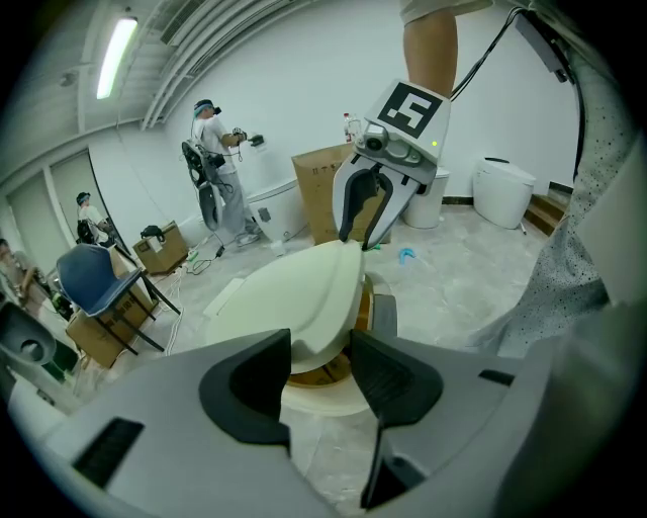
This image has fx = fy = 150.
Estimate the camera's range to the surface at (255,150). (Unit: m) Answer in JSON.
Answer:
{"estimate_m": 1.70}
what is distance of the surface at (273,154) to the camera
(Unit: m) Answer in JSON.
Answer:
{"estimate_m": 1.70}
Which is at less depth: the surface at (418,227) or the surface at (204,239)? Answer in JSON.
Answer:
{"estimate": "surface at (418,227)"}
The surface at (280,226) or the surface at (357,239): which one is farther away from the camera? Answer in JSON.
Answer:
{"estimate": "surface at (280,226)"}
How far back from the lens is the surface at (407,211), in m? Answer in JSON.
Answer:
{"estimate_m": 1.10}
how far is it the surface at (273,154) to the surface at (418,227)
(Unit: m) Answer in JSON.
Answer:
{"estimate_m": 1.85}
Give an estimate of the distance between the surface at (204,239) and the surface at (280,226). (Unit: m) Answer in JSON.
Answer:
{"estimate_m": 1.85}
